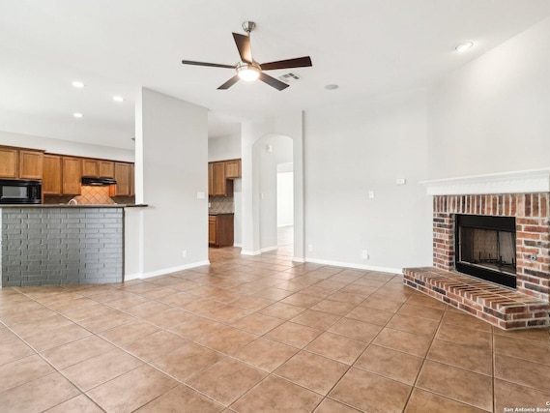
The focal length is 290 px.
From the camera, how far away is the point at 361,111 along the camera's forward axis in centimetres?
502

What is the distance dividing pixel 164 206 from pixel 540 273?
4897mm

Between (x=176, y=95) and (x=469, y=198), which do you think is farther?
(x=176, y=95)

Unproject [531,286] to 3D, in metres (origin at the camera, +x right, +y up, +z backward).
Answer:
(2.55, -0.80, -2.86)

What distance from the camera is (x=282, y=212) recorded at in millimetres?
13724

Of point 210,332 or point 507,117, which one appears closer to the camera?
point 210,332

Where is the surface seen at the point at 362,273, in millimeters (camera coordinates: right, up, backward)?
(1459, -1106, -4784)

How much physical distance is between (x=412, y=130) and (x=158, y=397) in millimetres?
4651

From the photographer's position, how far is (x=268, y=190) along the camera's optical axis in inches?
279

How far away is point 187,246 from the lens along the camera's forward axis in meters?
5.19

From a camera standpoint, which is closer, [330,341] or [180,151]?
[330,341]

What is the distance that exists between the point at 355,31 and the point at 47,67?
12.8ft

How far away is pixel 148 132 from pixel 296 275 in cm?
326

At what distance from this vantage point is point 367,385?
1871 millimetres

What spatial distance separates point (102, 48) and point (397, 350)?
14.2 ft

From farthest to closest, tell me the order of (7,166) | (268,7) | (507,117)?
(7,166), (507,117), (268,7)

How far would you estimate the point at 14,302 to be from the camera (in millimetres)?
3535

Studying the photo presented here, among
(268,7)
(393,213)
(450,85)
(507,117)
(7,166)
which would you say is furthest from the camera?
(7,166)

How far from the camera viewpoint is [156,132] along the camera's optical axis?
4661mm

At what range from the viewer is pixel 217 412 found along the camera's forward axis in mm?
1639

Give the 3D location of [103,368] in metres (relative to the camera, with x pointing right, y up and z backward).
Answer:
(-1.24, -1.17, -2.11)

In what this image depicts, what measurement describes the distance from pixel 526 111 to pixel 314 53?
2.35m

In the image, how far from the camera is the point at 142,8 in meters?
2.64
